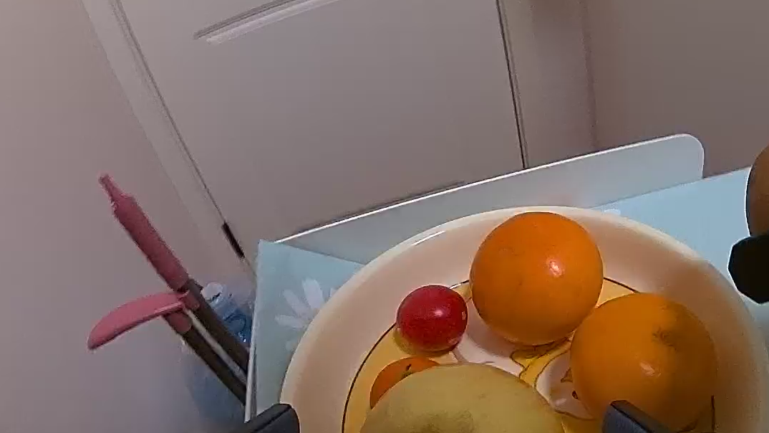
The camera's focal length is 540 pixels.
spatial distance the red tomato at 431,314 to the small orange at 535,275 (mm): 53
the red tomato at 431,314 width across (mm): 32
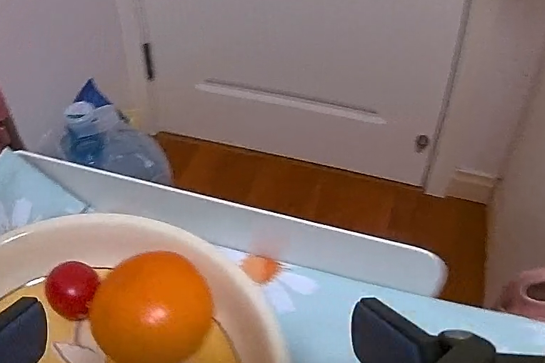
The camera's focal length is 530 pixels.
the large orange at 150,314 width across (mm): 58
